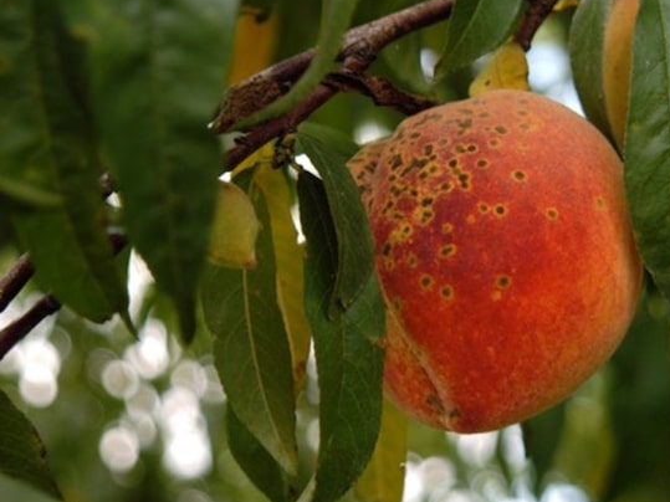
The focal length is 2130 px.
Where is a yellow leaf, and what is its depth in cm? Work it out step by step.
Position in the image: (287, 264)
Edge pixels: (270, 164), (300, 385)
Apparent span = sqrt((300 - 270)**2 + (385 - 164)**2) = 223 px
Actual span ~ 5.4 cm
Distance = focal length * actual span / apparent span = 2130 * 5.4 / 223 = 51.6 cm
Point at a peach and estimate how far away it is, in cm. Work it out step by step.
Position in the image: (499, 259)
Edge pixels: (489, 428), (509, 90)
Apparent span = sqrt((509 - 489)**2 + (428 - 90)**2) = 339 px
Actual span ~ 7.5 cm
Distance = focal length * actual span / apparent span = 2130 * 7.5 / 339 = 47.1 cm
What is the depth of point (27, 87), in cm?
37.1
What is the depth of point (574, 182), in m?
0.47
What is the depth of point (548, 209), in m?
0.47
